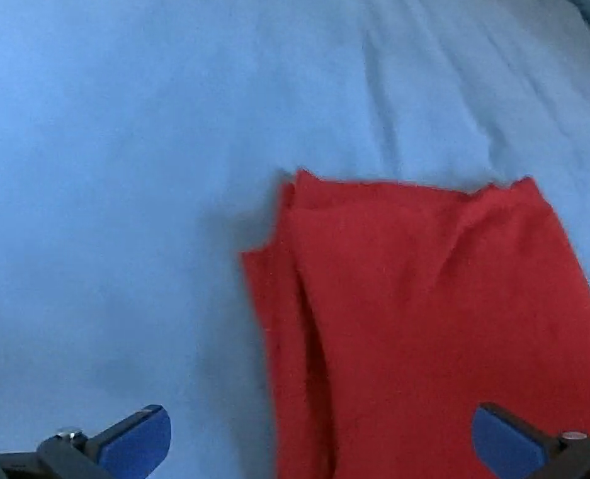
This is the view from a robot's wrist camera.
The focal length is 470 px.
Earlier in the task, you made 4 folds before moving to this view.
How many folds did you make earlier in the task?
4 folds
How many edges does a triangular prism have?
Nine edges
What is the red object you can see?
It is a folded piece of red fabric, possibly a garment.
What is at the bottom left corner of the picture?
It is one of my gripper's fingers, with a blue pad on it.
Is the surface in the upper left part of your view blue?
Yes, it's blue.
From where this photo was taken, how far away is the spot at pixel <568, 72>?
56.2 cm
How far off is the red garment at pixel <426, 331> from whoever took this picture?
24.0 cm
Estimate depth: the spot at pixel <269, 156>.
30.8 cm
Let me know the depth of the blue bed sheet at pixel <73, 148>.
27.9 cm
